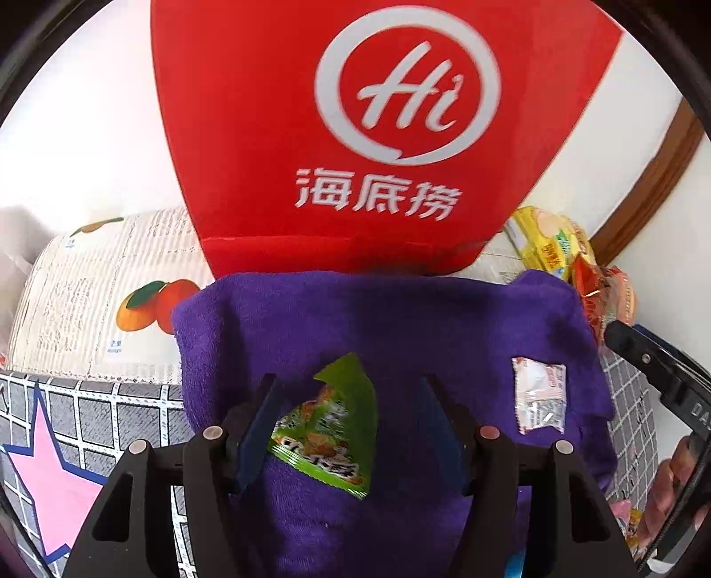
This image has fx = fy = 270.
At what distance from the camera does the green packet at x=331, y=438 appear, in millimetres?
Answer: 114 mm
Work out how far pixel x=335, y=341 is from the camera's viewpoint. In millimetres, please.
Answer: 177 mm
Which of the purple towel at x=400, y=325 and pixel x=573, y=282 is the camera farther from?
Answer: pixel x=573, y=282
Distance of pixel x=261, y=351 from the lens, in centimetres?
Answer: 16.3 cm
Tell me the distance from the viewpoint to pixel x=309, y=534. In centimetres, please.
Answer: 12.1 cm
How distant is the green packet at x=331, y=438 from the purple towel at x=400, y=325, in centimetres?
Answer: 9.9 cm
